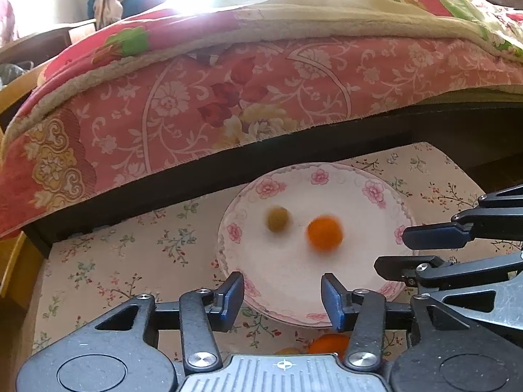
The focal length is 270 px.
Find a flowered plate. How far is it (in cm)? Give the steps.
Location: (281, 270)
Edges: (218, 238), (411, 250)
Apparent size = √((411 - 218)² + (250 - 238)²) = 193 px
Real size ≈ 17.2 cm
Distance = focal length × real size / apparent size = 270 × 17.2 / 193 = 24.1 cm
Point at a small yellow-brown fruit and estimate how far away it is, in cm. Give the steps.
Location: (277, 217)
Edges: (278, 206), (278, 232)
Apparent size = 232 - 206 = 26 px
Real size ≈ 2.6 cm
Distance = focal length × real size / apparent size = 270 × 2.6 / 26 = 27.0 cm
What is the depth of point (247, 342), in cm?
20.4
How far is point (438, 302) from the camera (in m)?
0.089
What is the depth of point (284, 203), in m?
0.289
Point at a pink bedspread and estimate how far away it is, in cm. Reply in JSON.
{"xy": [178, 110], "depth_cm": 26.4}
